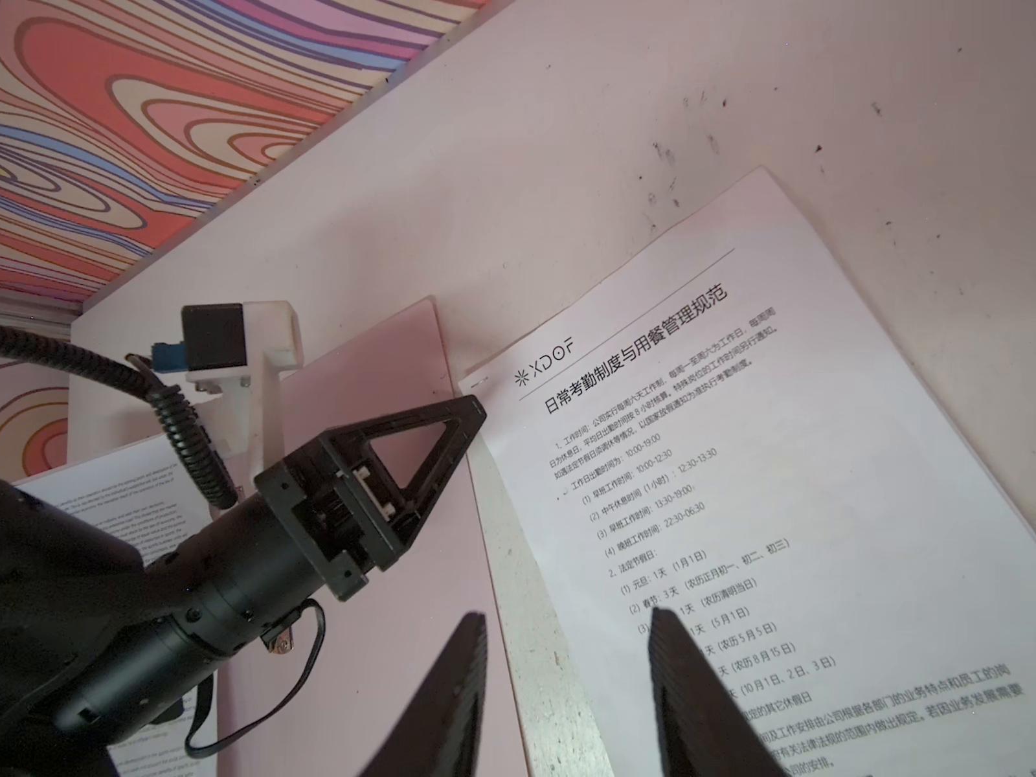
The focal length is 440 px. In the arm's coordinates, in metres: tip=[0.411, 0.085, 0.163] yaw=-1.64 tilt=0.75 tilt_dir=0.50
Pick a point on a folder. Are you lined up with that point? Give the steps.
Folder: at (381, 640)
Spot straight below the gripper: (686, 530)
Gap right in the picture ≈ -0.218 m
Gap up in the picture ≈ -0.084 m
Picture right, in the arm's axes = (cos(yaw), sin(yaw)) = (cos(-1.64), sin(-1.64)) = (-0.069, -0.998)
Picture up, in the arm's axes = (-sin(yaw), cos(yaw)) = (0.998, -0.069)
Move = gap right · picture right + gap up · picture up = -0.218 · (-0.069, -0.998) + (-0.084) · (0.998, -0.069) = (-0.069, 0.223) m
Goal = tip + move = (0.411, 0.085) + (-0.069, 0.223) = (0.342, 0.308) m
Distance to move = √((-0.069)² + 0.223²) = 0.233 m
Lined up (within 0.02 m)? 0.233 ≥ 0.02, so no
